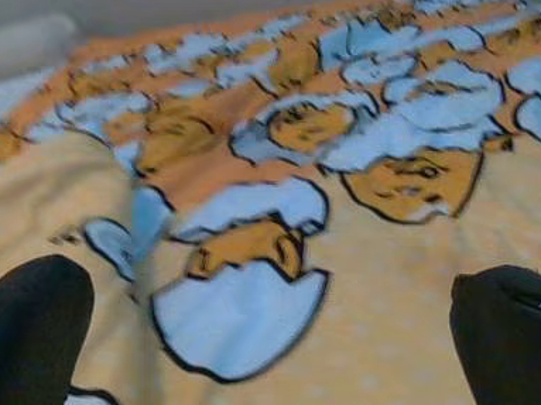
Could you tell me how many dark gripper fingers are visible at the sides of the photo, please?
There are two dark gripper fingers.
From the camera, how far is the blanket near (334, 189)? Answer in cm. A rough figure will do.
It's about 53 cm away.
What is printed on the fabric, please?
Cartoon characters with cracked white eggshells
Point (216, 100) and point (517, 298): which one is nearer to the camera?
The closer one is point (517, 298).
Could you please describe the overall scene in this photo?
A soft, slightly rumpled printed fabric, like bedding, fills most of the view. It is pale yellow in front and more orange farther back, with cartoon characters and eggshells printed on it. The dark tips of a gripper show at the left and right edges.
